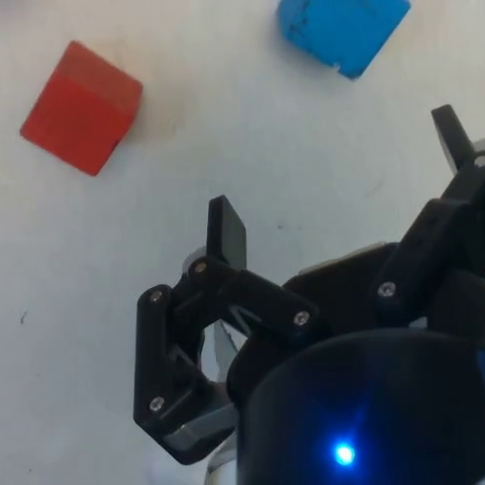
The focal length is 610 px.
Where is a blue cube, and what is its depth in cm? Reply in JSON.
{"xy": [344, 32], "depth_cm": 32.6}
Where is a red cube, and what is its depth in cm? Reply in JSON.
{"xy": [86, 108], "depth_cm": 34.5}
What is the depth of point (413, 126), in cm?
41.7
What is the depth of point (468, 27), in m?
0.378
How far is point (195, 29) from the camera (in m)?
0.371
